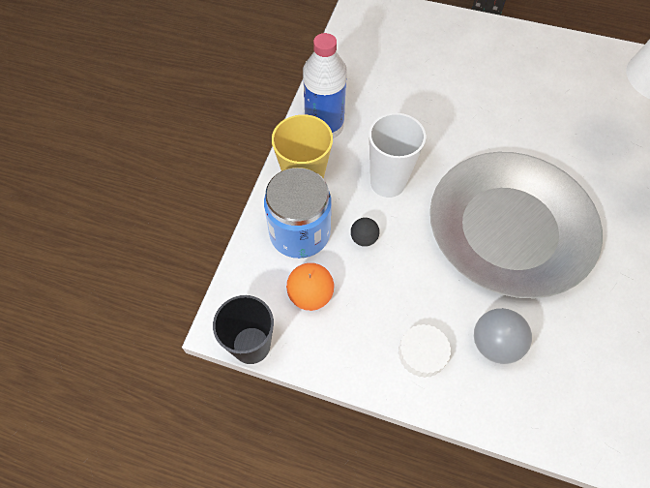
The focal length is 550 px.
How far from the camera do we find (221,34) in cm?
184.8

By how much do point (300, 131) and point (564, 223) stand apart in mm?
390

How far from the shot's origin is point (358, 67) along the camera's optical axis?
0.918 meters

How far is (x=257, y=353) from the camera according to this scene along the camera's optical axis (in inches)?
24.86

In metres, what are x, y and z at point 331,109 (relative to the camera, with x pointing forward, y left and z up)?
(0.788, -0.009, 0.193)

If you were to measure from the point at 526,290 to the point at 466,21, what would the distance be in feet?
1.698

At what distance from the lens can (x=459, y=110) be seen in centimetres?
87.5

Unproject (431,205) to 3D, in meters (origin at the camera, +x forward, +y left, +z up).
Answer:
(0.765, -0.148, 0.053)

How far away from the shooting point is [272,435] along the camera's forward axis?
4.105 feet

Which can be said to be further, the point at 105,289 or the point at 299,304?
the point at 105,289

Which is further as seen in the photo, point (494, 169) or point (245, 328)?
point (494, 169)

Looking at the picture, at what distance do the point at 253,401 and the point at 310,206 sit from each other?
75.9 centimetres

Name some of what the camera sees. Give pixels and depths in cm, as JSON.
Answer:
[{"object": "cup", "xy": [394, 142], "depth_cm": 77.2}, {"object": "plate", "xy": [516, 225], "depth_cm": 77.5}, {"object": "jar", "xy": [298, 212], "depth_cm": 66.6}]

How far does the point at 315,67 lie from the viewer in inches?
28.87

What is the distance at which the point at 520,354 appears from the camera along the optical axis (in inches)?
25.40

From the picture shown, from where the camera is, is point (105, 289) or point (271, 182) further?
point (105, 289)

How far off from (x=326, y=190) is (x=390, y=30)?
42.6 cm

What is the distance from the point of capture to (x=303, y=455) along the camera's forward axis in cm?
123.2
